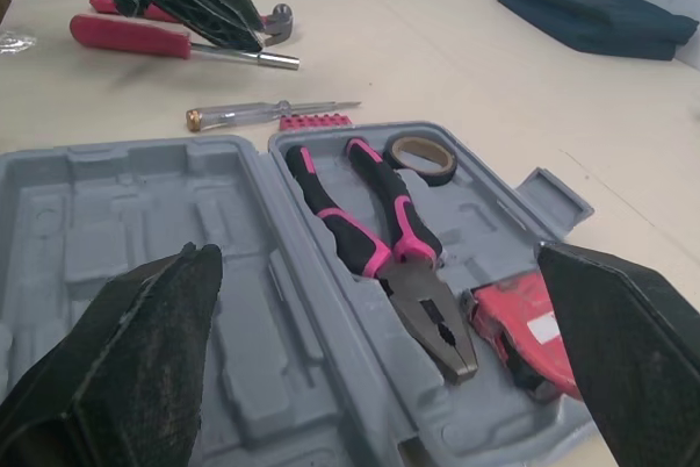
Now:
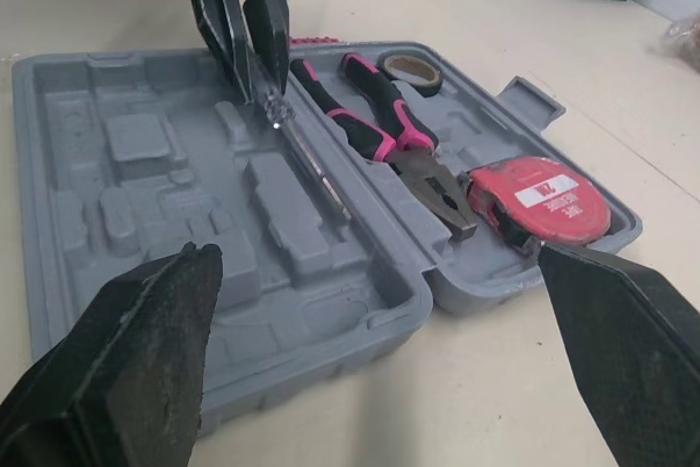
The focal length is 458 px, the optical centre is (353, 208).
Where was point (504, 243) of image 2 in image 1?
[514, 383]
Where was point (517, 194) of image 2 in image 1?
[529, 324]
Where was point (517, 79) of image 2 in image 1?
[538, 171]
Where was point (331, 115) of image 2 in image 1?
[322, 216]
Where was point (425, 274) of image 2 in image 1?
[403, 444]
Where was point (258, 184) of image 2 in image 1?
[220, 312]
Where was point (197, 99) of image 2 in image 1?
[181, 194]
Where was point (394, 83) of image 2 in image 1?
[399, 172]
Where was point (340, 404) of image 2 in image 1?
out of view
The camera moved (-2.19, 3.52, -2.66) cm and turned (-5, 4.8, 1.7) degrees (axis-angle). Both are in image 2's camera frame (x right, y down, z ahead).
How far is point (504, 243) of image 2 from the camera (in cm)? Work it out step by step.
Same point in image 1: (514, 383)
Lens distortion: small
Corrected for the turn = (514, 383) rotated by (5, -4.8, -1.7) degrees = (472, 331)
Disparity in y = 331 - 243 = 88 px
Pixels from centre = 331 - 208 = 123 px
Depth = (focal length * move down - pixels from centre * move ahead) / disparity = (458 * 3.52 - 123 * (-2.66)) / 88 = (1612.16 - (-327.18)) / 88 = 1939.34 / 88 = 22.0 cm
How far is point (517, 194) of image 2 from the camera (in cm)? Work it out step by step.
Same point in image 1: (529, 324)
Lens distortion: small
Corrected for the turn = (529, 324) rotated by (5, -4.8, -1.7) degrees = (486, 275)
Disparity in y = 275 - 194 = 81 px
Pixels from centre = 275 - 208 = 67 px
Depth = (focal length * move down - pixels from centre * move ahead) / disparity = (458 * 3.52 - 67 * (-2.66)) / 81 = (1612.16 - (-178.22)) / 81 = 1790.38 / 81 = 22.1 cm
